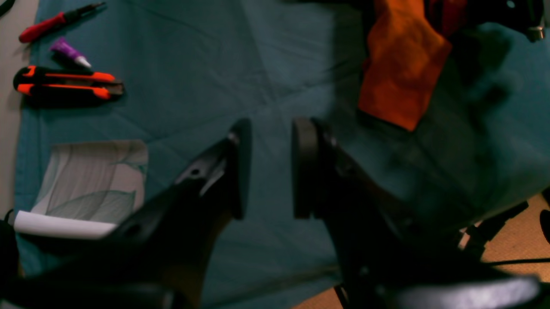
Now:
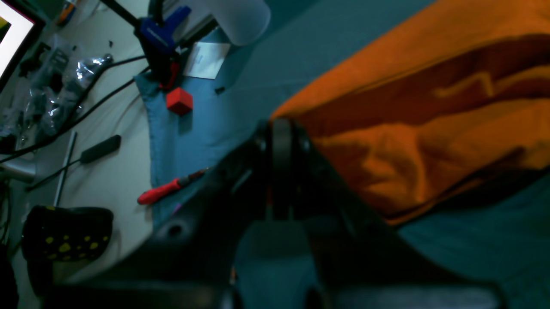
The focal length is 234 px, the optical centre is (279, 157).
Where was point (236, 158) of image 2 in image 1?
on the gripper
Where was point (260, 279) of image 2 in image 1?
[149, 90]
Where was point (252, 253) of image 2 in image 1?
[144, 73]
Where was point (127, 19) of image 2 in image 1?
out of view
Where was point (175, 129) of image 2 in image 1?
out of view
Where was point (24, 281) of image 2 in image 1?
out of view
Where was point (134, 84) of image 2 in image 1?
out of view
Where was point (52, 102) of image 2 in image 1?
out of view
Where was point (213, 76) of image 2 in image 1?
out of view
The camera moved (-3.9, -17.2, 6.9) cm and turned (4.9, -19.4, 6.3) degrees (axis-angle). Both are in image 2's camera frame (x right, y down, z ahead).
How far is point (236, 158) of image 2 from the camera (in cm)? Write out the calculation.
In image 1: it moves with the camera, so can't triangulate
Depth ≈ 9.4 cm
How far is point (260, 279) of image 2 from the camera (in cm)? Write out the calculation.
In image 1: (149, 90)
Lens distortion: small
Without the rotation = (149, 90) rotated by (-4.9, 19.4, -6.3) degrees = (236, 126)
Parallax in y = 126 - 279 = -153 px
Pixels from centre = 126 - 157 = -31 px
Depth = (focal length * move down - pixels from centre * move ahead) / parallax = (234 * (-17.2) - (-31) * 6.9) / (-153) = (-4024.8 - (-213.9)) / (-153) = -3810.9 / (-153) = 24.9 cm
